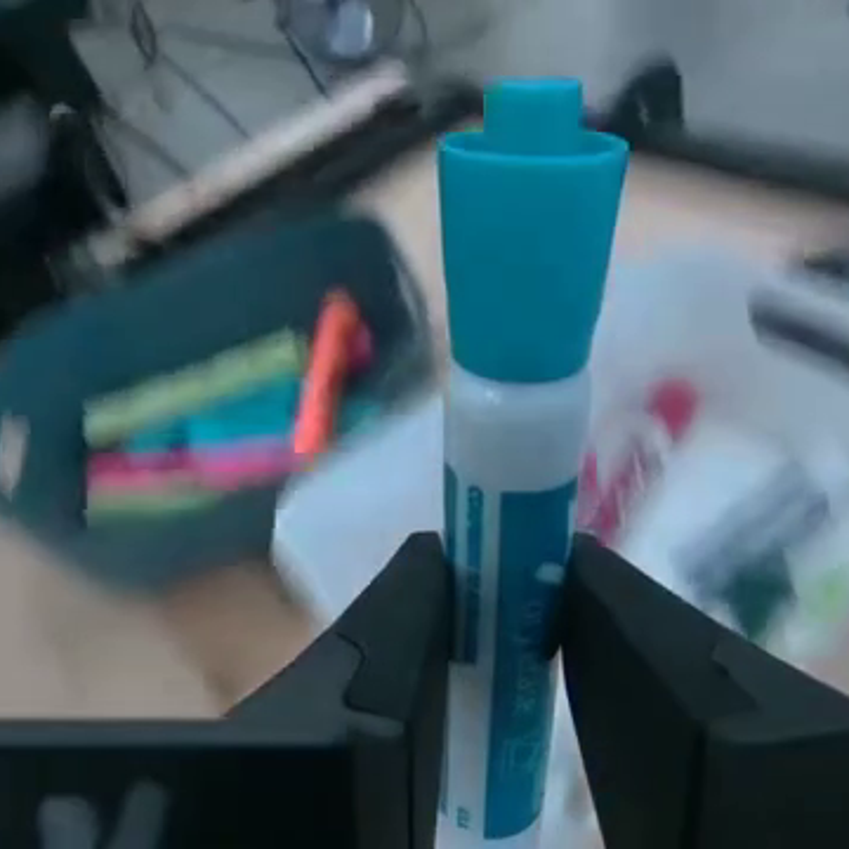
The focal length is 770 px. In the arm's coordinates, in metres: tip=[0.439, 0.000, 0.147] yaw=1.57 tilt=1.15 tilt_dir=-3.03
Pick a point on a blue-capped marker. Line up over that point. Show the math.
Blue-capped marker: pixel (520, 402)
Spot straight below the gripper: (505, 557)
Gap right in the image ~ 0.007 m
Gap up in the image ~ -0.007 m (measured parallel to the ground, though from here the point appears above the landing spot)
Image right, in the arm's axes = (cos(yaw), sin(yaw)) = (cos(1.57), sin(1.57)) = (0.001, 1.000)
Image up, in the arm's axes = (-sin(yaw), cos(yaw)) = (-1.000, 0.001)
Move = gap right * image right + gap up * image up = 0.007 * (0.001, 1.000) + (-0.007) * (-1.000, 0.001) = (0.007, 0.007) m
New position = tip + move = (0.439, 0.000) + (0.007, 0.007) = (0.446, 0.007) m
Length of the move = sqrt(0.007**2 + 0.007**2) = 0.010 m
Lined up to begin with (within 0.02 m)? 0.010 < 0.02, so yes
